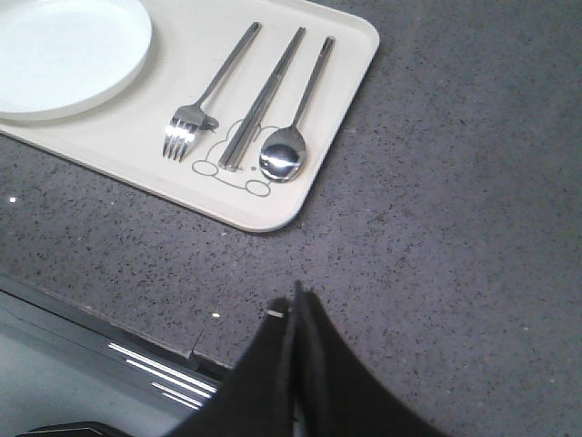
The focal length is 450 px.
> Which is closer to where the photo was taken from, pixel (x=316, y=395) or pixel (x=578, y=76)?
Pixel (x=316, y=395)
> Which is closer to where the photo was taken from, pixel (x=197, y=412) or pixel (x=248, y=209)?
Pixel (x=197, y=412)
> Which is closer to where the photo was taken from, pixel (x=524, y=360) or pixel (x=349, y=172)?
Pixel (x=524, y=360)
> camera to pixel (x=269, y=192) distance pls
About 35.1 cm
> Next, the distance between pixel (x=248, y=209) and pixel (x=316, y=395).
About 27.4 cm
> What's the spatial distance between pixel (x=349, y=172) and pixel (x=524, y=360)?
About 18.0 cm
